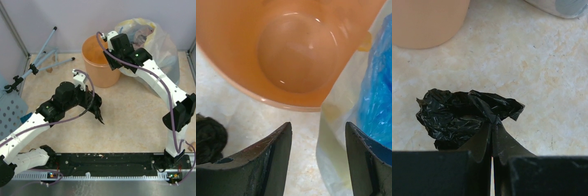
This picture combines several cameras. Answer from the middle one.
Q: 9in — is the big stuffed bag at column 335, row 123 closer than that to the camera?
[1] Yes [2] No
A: [1]
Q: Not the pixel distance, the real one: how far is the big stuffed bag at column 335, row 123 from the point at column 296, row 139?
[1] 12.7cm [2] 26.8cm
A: [2]
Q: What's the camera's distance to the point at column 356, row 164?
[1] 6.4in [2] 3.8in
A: [2]
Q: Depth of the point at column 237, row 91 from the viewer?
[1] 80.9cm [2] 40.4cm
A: [2]
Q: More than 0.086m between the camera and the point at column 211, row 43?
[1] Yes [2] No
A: [1]
